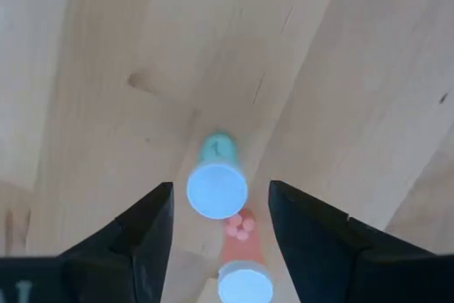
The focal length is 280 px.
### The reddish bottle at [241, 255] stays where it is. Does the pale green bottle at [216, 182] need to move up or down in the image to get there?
down

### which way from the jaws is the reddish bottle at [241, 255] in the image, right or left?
right

